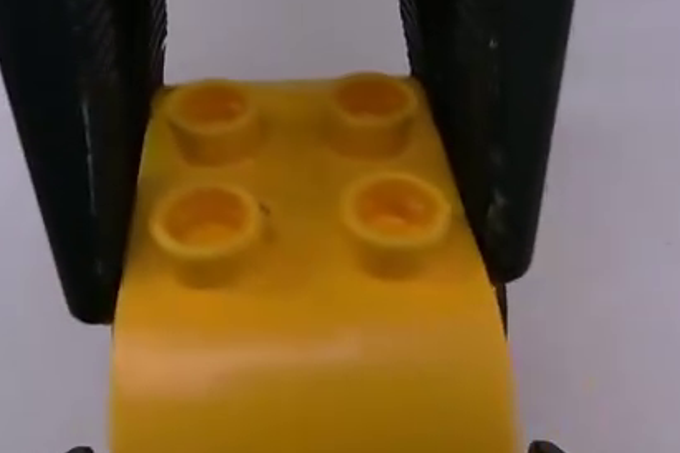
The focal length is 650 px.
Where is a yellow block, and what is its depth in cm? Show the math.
Location: (313, 412)
Endpoints: (114, 347), (498, 319)
Size in the image = sqrt((498 - 114)^2 + (347 - 319)^2) = 385 px
Physical size ≈ 3.4 cm
Depth = focal length * physical size / size in the image = 650 * 3.4 / 385 = 5.7 cm
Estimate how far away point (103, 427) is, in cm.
11.5
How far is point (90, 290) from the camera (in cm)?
6.1
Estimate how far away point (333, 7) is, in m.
0.20
